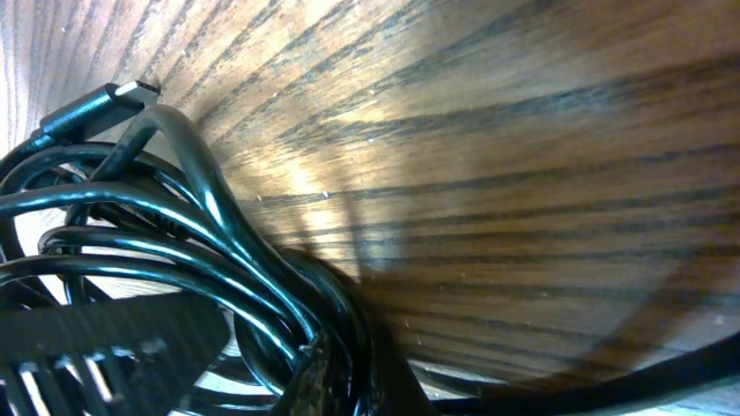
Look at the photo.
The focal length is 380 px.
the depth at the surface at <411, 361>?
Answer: ~94 millimetres
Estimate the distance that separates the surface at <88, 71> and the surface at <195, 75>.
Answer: ~57 millimetres
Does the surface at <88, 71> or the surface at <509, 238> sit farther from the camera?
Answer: The surface at <88, 71>
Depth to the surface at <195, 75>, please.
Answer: ~90 millimetres
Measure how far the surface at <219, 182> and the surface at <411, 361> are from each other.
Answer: ~63 millimetres
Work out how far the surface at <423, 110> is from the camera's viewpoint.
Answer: ~61 millimetres
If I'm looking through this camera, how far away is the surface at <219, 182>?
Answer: ~74 millimetres
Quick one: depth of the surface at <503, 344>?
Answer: ~75 millimetres
